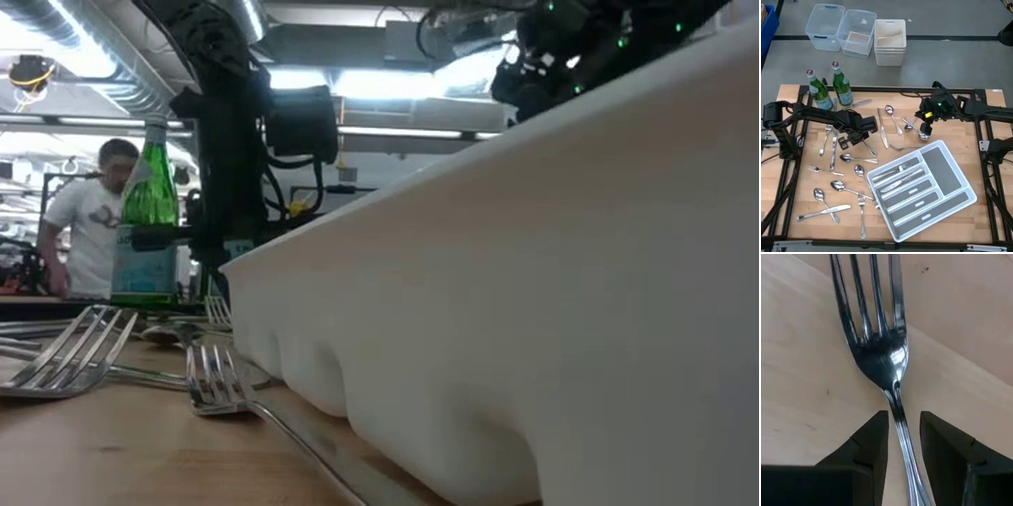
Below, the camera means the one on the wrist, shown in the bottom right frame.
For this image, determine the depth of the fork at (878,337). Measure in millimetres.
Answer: 103 mm
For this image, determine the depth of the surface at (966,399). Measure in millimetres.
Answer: 125 mm
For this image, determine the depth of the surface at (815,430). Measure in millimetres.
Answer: 115 mm
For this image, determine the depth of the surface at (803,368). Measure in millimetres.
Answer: 104 mm
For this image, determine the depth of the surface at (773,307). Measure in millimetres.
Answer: 94 mm
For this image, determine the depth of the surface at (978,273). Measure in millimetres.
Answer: 105 mm
